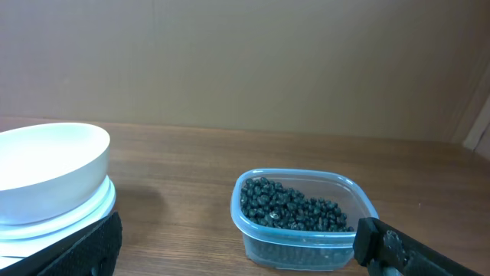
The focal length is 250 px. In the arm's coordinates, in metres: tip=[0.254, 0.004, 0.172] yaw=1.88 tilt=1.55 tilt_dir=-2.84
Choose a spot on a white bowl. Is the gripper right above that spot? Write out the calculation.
White bowl: at (53, 153)
Where the gripper would land: below the image
Error right in the image ≈ -0.277 m
Error up in the image ≈ 0.249 m
Image right, in the arm's axes = (cos(yaw), sin(yaw)) = (cos(1.88), sin(1.88)) = (-0.304, 0.953)
Image up, in the arm's axes = (-sin(yaw), cos(yaw)) = (-0.953, -0.304)
Move = error right × image right + error up × image up = -0.277 × (-0.304, 0.953) + 0.249 × (-0.953, -0.304) = (-0.153, -0.340) m
Target = tip + move = (0.254, 0.004) + (-0.153, -0.340) = (0.101, -0.336) m
Length of the move = √((-0.153)² + (-0.340)²) = 0.373 m
Lined up (within 0.02 m)? 0.373 ≥ 0.02, so no
